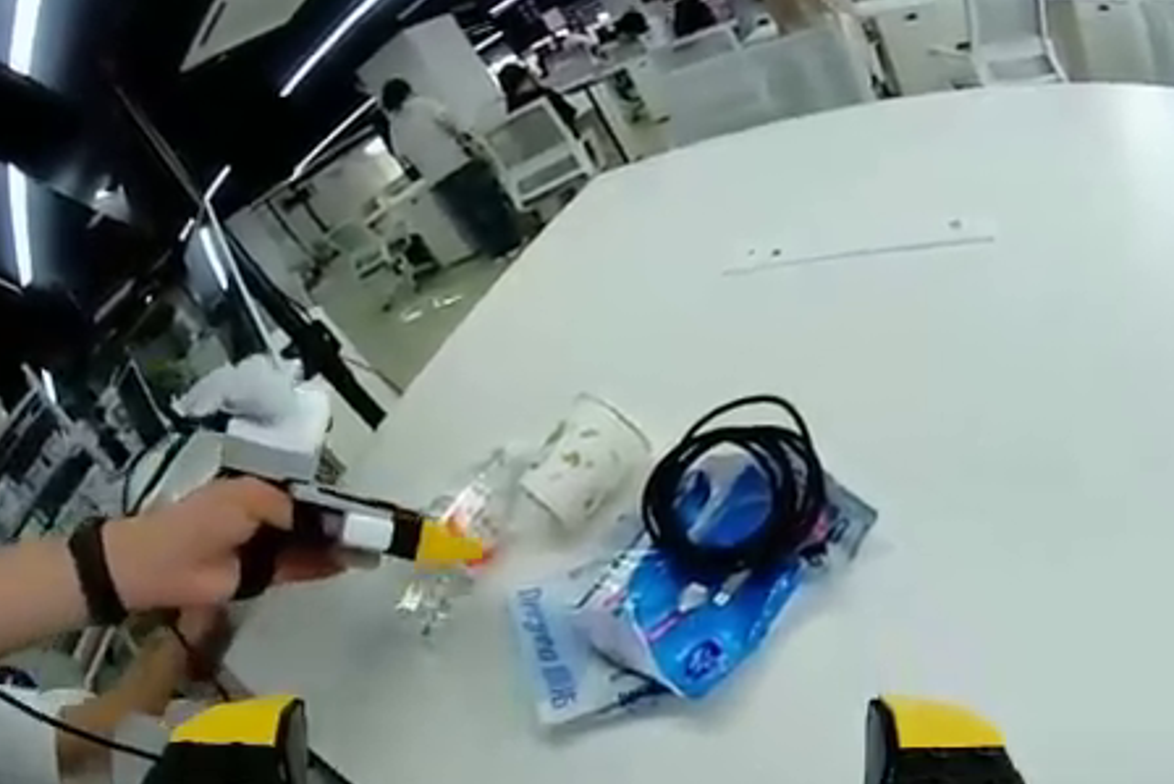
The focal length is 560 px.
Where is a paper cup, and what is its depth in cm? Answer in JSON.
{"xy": [593, 449], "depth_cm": 36.9}
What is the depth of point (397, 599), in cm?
44.7
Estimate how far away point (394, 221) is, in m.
4.284
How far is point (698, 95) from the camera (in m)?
1.025
